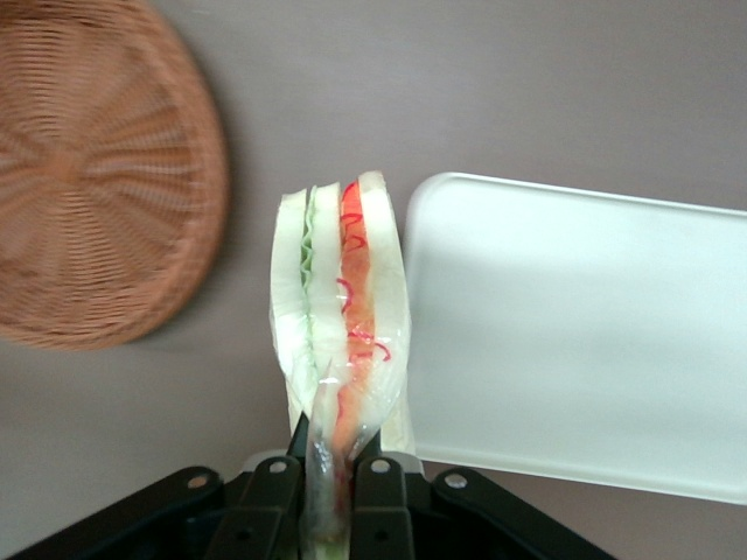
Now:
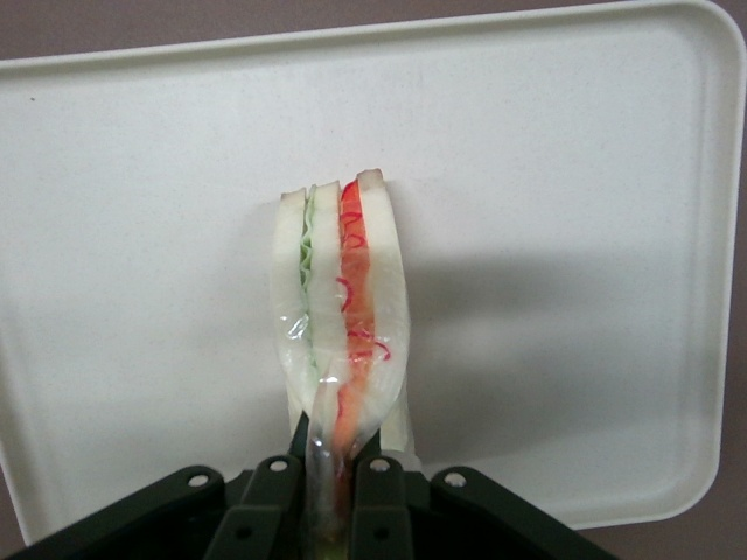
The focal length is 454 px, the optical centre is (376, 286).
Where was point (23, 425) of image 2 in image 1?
hidden
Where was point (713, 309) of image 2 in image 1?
out of view
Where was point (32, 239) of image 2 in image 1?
[449, 262]
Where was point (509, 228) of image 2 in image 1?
[714, 320]
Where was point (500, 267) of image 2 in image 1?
[700, 340]
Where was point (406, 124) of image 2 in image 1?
[679, 251]
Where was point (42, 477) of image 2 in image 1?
hidden
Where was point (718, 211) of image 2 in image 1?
out of view
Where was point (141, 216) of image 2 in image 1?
[514, 264]
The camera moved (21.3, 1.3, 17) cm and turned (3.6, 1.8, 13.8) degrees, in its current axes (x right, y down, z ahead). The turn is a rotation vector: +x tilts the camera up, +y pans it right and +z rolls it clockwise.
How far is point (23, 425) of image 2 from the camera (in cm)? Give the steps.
Same point in image 1: hidden, so can't triangulate
Estimated depth ≈ 23.7 cm
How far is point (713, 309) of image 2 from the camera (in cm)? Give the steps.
Same point in image 1: out of view, so can't triangulate
Estimated depth ≈ 23.6 cm
